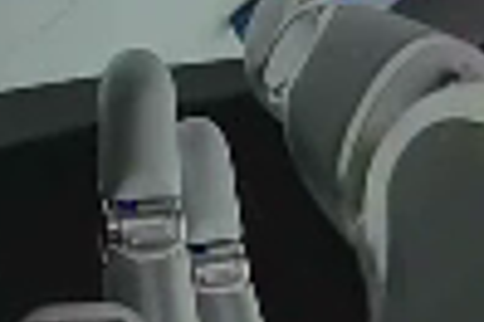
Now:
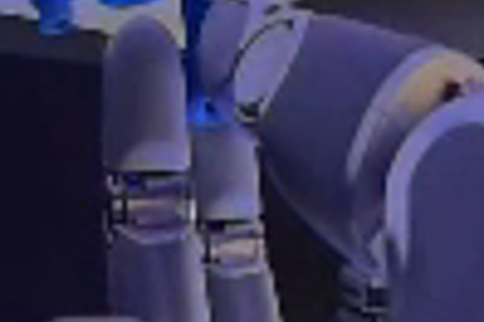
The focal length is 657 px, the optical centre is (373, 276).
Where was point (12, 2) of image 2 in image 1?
[222, 46]
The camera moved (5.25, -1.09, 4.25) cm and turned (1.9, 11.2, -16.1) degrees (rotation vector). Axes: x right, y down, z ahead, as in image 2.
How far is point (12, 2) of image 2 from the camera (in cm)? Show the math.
Match in image 1: (222, 46)
Lens distortion: too large to triangulate
Depth ≈ 27.0 cm
